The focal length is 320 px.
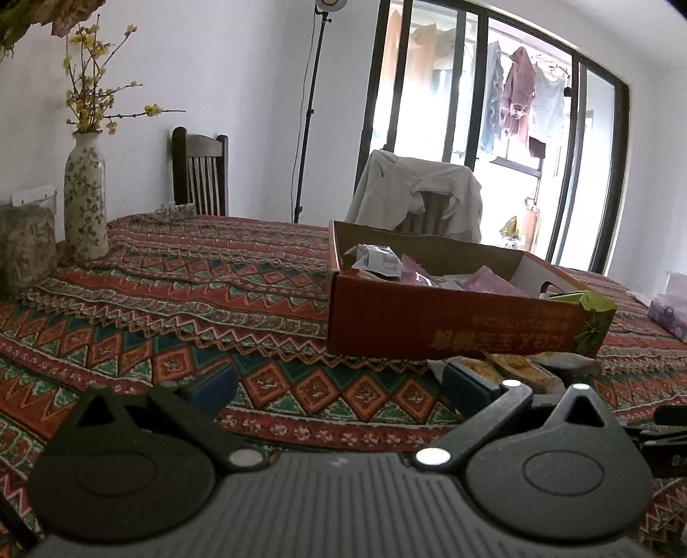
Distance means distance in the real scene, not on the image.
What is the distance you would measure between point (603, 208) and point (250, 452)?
10.370 feet

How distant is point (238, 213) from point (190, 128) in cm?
68.8

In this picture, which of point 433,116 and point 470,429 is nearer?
point 470,429

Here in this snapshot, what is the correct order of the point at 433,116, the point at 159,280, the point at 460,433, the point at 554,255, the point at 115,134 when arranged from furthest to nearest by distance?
the point at 554,255 → the point at 433,116 → the point at 115,134 → the point at 159,280 → the point at 460,433

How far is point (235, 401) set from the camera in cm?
19.5

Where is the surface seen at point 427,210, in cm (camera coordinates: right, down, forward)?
(35.1, -30.8, 125.6)

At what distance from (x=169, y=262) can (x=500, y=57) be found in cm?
311.8

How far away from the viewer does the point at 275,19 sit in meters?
1.307

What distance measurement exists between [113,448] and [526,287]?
1.729ft

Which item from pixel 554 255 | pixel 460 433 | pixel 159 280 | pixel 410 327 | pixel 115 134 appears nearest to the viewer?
pixel 460 433

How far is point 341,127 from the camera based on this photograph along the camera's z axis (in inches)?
72.13

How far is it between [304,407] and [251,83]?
5.122 feet

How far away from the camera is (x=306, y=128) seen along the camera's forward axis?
1.623 metres

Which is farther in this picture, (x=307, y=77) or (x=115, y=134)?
(x=307, y=77)

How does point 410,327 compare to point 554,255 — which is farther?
point 554,255

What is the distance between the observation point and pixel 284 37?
5.082 ft

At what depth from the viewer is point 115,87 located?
446 mm

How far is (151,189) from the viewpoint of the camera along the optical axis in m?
0.712

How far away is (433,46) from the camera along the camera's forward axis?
200.7 cm

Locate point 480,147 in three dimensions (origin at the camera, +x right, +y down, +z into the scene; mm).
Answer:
(1153, -1147, 2318)

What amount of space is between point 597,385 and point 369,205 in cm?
110.6

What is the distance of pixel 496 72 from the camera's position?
213.0cm

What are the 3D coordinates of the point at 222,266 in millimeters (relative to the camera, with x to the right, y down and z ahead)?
(-164, -27, 423)
